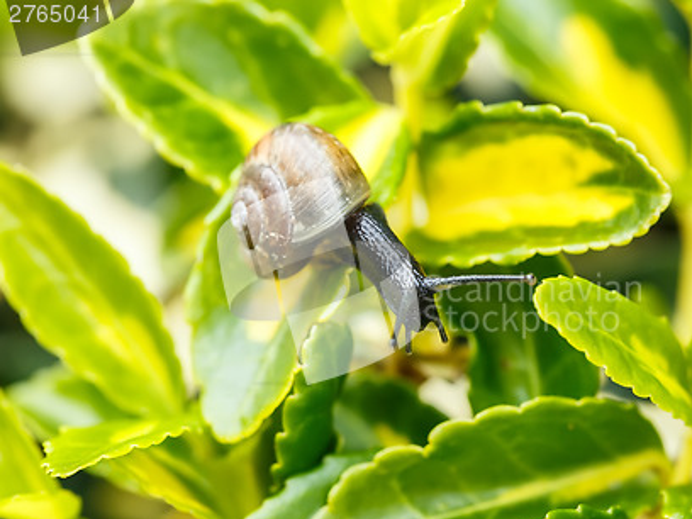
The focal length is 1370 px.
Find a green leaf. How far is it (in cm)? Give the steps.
Location: (530, 187)
Edge pixels: (424, 190), (662, 184)
Span in the image = sqrt((662 - 424)^2 + (190 - 184)^2) = 238 px
Real span: about 2.7 cm
Depth = focal length * real span / span in the image = 1370 * 2.7 / 238 = 15.5 cm
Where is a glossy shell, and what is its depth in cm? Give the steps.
Location: (294, 194)
Edge pixels: (251, 253), (334, 138)
Span in the image = sqrt((334 - 251)^2 + (253 - 138)^2) = 142 px
Real span: about 1.6 cm
Depth = focal length * real span / span in the image = 1370 * 1.6 / 142 = 15.4 cm
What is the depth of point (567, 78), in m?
0.184
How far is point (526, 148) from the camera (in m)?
0.155
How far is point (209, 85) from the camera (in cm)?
16.7
